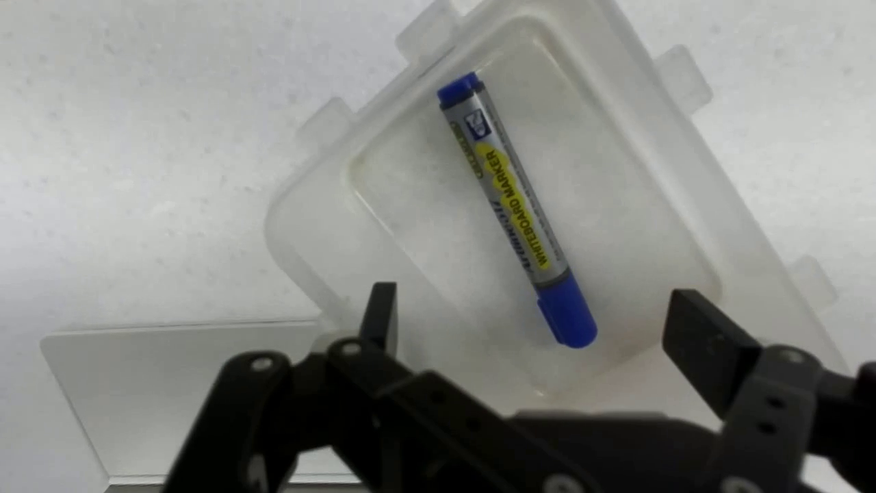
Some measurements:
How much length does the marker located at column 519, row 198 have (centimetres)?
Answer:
about 13 cm
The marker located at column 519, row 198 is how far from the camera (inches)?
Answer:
about 8 in
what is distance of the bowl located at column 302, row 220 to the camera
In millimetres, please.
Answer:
about 235 mm
